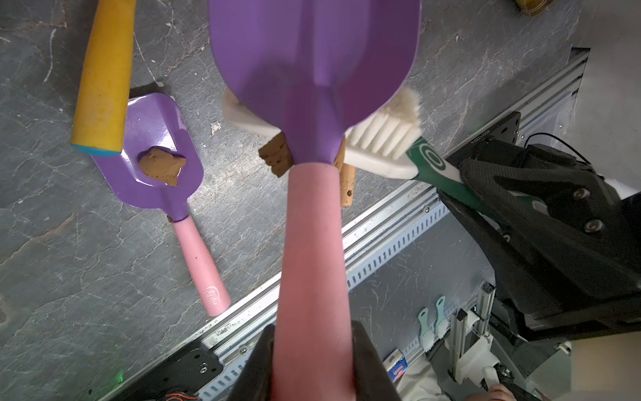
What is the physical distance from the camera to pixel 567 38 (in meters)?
0.455

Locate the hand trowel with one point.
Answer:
[311, 40]

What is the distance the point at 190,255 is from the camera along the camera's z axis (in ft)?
0.784

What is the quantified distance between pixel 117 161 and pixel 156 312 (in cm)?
16.4

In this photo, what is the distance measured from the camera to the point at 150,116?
0.196m

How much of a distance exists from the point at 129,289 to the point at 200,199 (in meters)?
0.109

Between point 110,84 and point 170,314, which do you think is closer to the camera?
point 110,84

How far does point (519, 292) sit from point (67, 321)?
35.4 cm

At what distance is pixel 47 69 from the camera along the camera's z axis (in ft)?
0.535

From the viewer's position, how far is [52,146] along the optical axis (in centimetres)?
18.0

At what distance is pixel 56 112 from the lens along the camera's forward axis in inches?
6.84

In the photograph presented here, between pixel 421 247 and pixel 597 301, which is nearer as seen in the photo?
pixel 597 301

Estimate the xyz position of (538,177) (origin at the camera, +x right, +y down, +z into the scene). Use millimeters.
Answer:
(108, -11, 132)

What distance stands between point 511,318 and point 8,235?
0.355 metres

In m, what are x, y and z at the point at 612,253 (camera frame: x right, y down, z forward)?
(0.121, 0.020, 0.112)

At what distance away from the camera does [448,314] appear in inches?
28.90

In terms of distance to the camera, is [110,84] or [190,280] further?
[190,280]

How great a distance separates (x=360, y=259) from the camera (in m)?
0.422
